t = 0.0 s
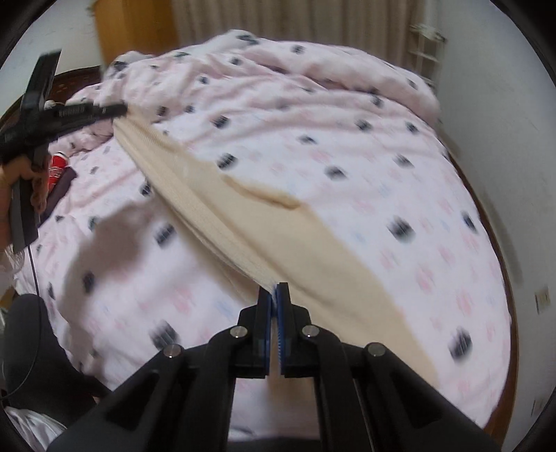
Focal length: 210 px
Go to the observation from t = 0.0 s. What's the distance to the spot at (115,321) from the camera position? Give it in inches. 7.5 inches
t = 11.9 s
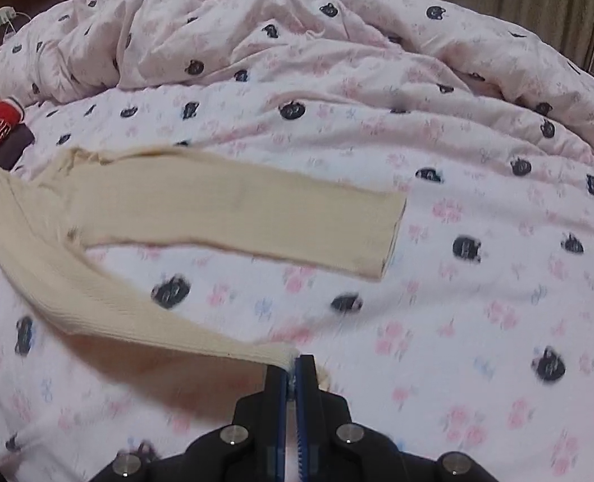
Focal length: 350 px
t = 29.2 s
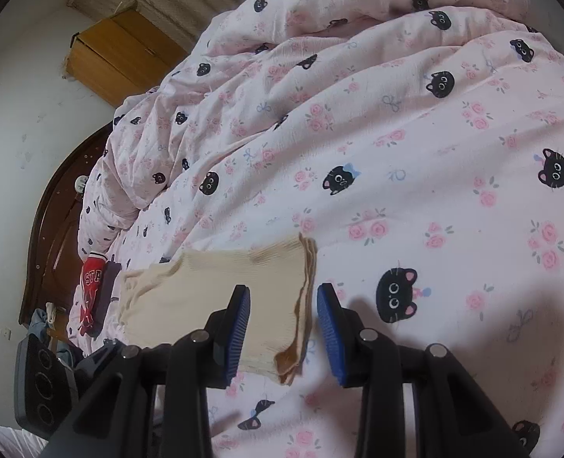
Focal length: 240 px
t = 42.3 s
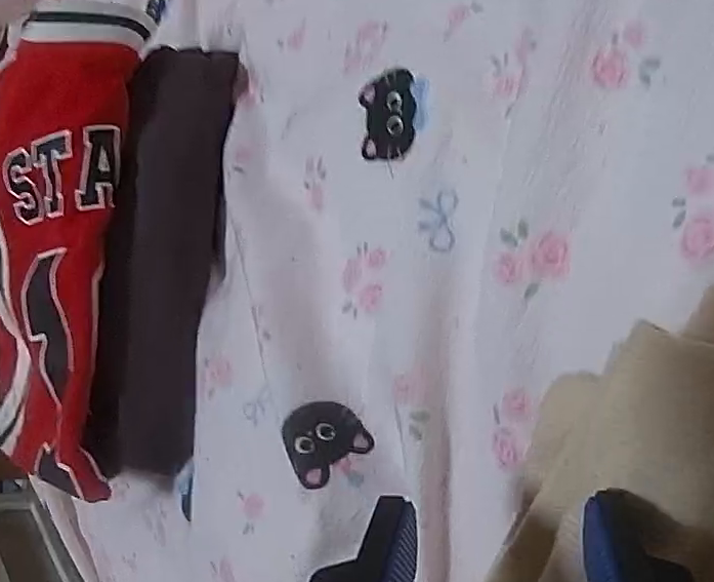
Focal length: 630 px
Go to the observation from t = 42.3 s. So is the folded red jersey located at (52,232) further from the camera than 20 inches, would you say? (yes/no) no
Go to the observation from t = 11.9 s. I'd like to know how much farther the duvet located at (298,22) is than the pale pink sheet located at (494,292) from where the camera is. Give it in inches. 10.0 inches
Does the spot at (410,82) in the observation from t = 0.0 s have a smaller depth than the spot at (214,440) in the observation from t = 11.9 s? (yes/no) no
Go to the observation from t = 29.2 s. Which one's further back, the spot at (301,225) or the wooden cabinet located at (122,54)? the wooden cabinet located at (122,54)
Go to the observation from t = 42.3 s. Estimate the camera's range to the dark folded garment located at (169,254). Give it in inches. 10.9 inches
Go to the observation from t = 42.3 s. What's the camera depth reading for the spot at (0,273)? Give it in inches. 12.1 inches
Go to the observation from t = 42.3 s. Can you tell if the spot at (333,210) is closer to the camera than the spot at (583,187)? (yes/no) no
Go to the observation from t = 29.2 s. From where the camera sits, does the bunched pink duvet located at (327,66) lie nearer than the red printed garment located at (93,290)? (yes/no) yes
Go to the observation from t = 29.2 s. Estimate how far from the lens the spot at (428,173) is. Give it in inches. 5.4 inches
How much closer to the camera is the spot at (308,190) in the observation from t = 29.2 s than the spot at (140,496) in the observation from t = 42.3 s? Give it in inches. 3.8 inches
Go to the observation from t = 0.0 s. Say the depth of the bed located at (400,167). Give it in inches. 11.8 inches
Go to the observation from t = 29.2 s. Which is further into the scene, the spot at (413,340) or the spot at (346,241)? the spot at (346,241)
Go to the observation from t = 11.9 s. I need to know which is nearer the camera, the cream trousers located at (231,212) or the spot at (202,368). the spot at (202,368)
